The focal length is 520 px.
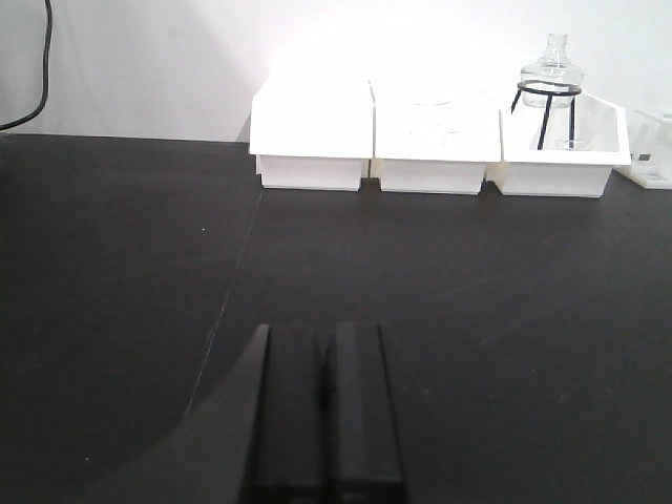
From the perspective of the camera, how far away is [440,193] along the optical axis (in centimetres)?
67.4

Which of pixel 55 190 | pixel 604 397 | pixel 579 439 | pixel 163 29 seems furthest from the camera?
pixel 163 29

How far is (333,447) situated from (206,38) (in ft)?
2.62

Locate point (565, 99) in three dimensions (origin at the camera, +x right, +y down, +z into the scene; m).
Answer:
(0.310, -0.165, 0.663)

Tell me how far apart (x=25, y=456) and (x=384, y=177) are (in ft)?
1.60

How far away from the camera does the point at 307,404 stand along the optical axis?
0.293 feet

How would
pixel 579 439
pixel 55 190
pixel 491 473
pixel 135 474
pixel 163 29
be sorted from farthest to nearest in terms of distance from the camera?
pixel 163 29, pixel 55 190, pixel 579 439, pixel 491 473, pixel 135 474

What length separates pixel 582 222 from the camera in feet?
1.99

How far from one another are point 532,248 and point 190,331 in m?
0.36

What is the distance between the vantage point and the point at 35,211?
1.945 ft

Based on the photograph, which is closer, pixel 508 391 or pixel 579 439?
pixel 579 439

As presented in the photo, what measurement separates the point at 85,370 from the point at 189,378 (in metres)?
0.07

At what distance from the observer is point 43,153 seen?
77.1 cm

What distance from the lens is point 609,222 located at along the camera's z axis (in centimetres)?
60.8

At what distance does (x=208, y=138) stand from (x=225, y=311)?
1.624 feet

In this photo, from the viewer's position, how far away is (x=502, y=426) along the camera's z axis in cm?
32.4

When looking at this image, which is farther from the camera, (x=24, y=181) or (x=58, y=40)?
(x=58, y=40)

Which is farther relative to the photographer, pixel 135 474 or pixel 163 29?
pixel 163 29

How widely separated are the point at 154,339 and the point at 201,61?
539mm

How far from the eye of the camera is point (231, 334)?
0.40m

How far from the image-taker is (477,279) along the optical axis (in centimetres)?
48.3

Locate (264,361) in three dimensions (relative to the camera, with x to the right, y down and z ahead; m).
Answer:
(-0.011, 0.026, 0.100)

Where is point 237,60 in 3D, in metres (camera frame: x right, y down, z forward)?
(-0.130, -0.261, 0.802)
